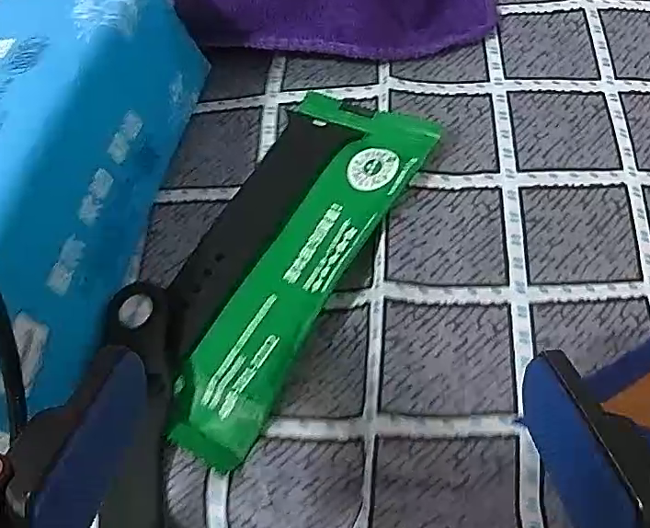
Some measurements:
1. Say whether pixel (9, 415) sits closer to the lens than pixel (494, 265) does.
Yes
2. how far away is pixel (522, 189) from pixel (494, 265)
Report lengths in inches. Tell me briefly.
The distance separating pixel (494, 265) and pixel (522, 189) is roughly 1.1 in.
3. depth of pixel (104, 480)
Report lengths in inches. Tell me briefly.
The camera's distance to pixel (104, 480) comes out to 3.6 in.
4. What depth does the camera see pixel (522, 189) at? Report lengths in inches. Tell me briefly.
Looking through the camera, pixel (522, 189) is about 6.7 in away.
5. Relative to pixel (46, 511), how far back does pixel (185, 470) sit? Report lengths in inches. Answer in a sentence.
In this image, pixel (185, 470) is behind pixel (46, 511) by roughly 3.1 in.
6. Give the depth of pixel (338, 149) relative to the camera. Report lengths in inches. Tell me briefly.
From the lens, pixel (338, 149) is about 7.3 in away.
